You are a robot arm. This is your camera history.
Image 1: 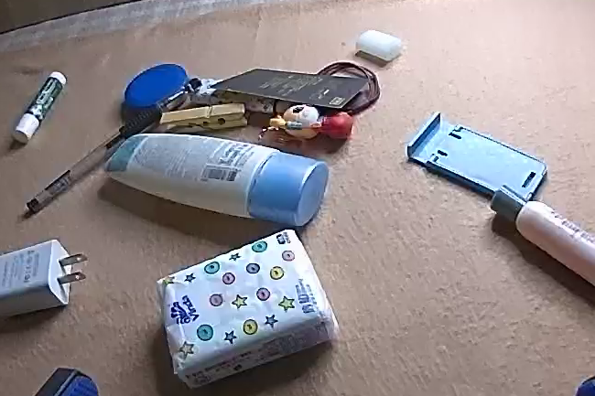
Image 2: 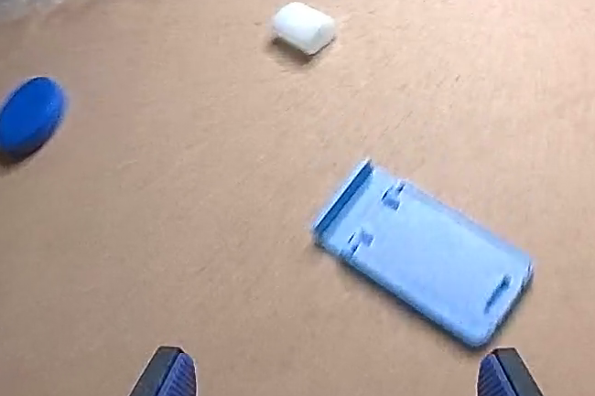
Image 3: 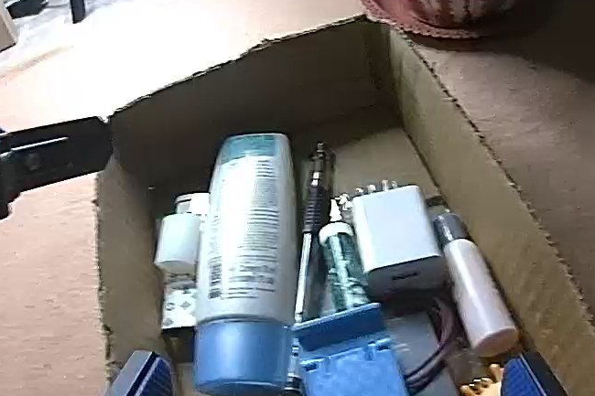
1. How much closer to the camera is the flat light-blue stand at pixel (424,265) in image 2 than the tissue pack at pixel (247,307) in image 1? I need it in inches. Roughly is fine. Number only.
2
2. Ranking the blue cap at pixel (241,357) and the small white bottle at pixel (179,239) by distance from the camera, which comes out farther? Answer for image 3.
small white bottle
